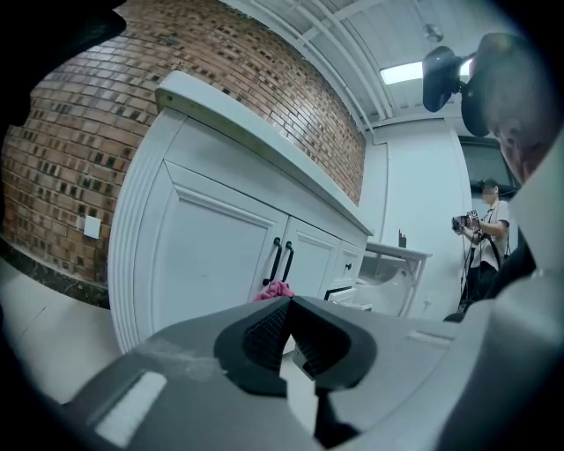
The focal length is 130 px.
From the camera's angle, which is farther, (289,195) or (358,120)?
(358,120)

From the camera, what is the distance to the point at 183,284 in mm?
201

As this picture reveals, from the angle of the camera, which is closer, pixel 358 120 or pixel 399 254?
pixel 399 254

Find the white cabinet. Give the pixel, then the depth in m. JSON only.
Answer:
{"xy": [211, 256], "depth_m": 0.234}

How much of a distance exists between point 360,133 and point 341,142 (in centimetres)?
77.7

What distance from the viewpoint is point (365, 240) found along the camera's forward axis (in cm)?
71.8

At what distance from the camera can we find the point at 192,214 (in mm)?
204

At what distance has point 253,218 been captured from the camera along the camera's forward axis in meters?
0.279

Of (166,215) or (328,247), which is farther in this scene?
(328,247)

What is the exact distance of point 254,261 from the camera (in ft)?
0.961

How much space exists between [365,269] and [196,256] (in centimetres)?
160.6

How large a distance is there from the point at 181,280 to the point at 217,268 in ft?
0.238

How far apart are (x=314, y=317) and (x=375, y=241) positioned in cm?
169.5

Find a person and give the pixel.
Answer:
[480, 237]

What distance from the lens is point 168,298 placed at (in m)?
0.182

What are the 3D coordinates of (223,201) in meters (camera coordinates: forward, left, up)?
(0.234, 0.115, 0.048)

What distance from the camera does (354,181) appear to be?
1.547 metres

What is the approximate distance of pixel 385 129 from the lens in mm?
1543

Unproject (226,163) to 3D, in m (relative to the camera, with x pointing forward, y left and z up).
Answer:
(0.225, 0.111, 0.120)
